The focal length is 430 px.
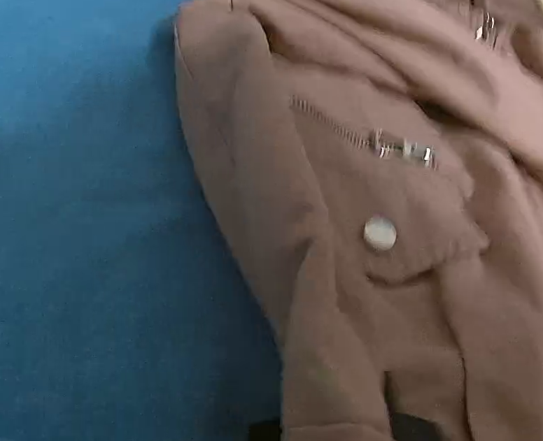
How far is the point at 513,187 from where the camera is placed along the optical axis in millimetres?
179

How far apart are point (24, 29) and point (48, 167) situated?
0.098 meters

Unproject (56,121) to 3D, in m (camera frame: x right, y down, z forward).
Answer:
(-0.089, -0.042, 0.159)

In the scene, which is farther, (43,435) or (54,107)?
(54,107)

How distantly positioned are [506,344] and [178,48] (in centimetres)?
18.5

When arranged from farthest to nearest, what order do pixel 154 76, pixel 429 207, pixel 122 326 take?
pixel 154 76
pixel 429 207
pixel 122 326

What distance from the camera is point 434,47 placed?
21.0 centimetres

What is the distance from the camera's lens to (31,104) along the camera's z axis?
15.7cm

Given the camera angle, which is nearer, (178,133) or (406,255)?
(406,255)

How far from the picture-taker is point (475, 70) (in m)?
0.213

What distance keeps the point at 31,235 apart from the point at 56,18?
0.136 metres

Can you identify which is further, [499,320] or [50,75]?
[50,75]

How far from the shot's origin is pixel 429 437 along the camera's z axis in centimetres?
8.2

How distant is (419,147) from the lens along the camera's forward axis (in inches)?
7.03

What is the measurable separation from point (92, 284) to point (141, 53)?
0.128 metres

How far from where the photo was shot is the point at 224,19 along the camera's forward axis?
190mm

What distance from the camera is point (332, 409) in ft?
0.260

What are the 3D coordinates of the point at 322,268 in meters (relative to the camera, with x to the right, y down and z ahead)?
(0.014, 0.013, 0.115)

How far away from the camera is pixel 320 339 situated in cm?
9.6

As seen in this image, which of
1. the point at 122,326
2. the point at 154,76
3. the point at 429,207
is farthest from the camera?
the point at 154,76

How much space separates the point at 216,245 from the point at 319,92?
7.9 centimetres

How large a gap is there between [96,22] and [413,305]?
0.694 ft

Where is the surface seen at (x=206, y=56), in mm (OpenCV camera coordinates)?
(-30, -72, 180)
